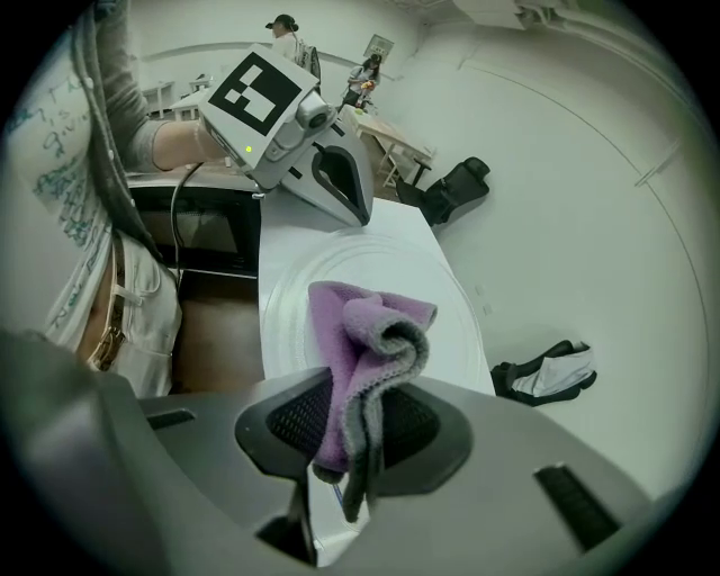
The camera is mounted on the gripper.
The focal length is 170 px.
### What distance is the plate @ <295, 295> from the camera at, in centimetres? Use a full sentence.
The plate @ <295, 295> appears at a camera distance of 14.1 cm.

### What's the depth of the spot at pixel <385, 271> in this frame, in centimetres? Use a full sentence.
From the lens, the spot at pixel <385, 271> is about 19.6 cm away.

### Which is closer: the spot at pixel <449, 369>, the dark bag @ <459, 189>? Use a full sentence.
Depth-wise, of the spot at pixel <449, 369> and the dark bag @ <459, 189>, the nearer is the spot at pixel <449, 369>.

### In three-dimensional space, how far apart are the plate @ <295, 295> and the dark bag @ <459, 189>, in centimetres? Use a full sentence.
The direct distance between the plate @ <295, 295> and the dark bag @ <459, 189> works out to 198.8 cm.

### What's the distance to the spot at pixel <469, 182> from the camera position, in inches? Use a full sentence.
From the viewpoint of this photo, the spot at pixel <469, 182> is 54.9 in away.

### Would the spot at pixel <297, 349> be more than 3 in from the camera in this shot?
Yes.

